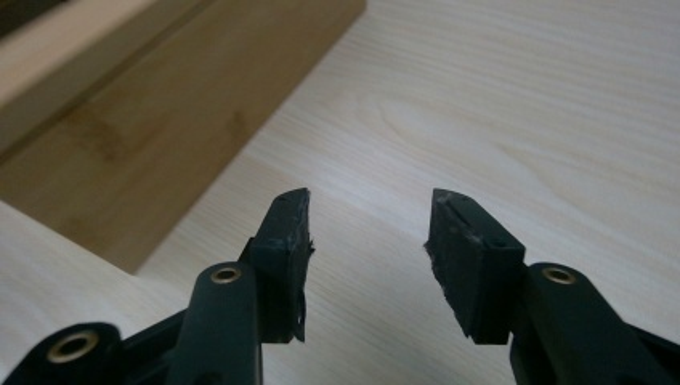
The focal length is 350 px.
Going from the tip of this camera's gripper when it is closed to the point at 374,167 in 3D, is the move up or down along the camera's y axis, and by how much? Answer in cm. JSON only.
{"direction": "up", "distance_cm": 1.9}

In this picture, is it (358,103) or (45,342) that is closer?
(45,342)

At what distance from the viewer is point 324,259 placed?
0.15 m

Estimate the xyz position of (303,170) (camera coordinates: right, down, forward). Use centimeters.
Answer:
(-1.8, -1.1, 18.1)

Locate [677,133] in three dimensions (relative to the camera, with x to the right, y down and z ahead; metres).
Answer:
(0.173, -0.030, 0.177)

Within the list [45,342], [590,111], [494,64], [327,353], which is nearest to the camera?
[45,342]

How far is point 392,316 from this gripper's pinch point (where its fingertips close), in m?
0.05

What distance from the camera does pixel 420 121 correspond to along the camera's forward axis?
0.639ft

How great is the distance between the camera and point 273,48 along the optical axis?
0.591 ft

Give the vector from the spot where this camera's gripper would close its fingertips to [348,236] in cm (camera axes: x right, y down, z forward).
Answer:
(-0.5, 1.4, 4.7)

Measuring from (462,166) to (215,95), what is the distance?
124 mm

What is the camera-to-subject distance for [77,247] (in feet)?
0.54

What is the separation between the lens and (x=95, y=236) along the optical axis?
0.13m

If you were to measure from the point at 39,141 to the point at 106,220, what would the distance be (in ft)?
0.13

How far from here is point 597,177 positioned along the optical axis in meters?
0.17

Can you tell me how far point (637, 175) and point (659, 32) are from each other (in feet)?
0.40

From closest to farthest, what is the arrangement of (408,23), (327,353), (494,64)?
(327,353) → (494,64) → (408,23)

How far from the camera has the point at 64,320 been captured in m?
0.15

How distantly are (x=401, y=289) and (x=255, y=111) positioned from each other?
0.12m

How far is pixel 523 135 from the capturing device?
0.605ft

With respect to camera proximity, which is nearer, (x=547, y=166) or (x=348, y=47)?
(x=547, y=166)

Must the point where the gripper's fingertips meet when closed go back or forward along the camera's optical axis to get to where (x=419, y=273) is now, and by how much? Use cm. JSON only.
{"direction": "forward", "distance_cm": 3.6}

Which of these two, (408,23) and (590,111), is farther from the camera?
(408,23)

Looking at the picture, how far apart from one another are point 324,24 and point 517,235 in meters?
0.16

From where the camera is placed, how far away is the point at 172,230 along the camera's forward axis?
0.545 feet

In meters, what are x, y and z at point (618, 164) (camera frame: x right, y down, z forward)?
(0.137, -0.014, 0.170)

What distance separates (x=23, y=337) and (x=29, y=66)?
115mm
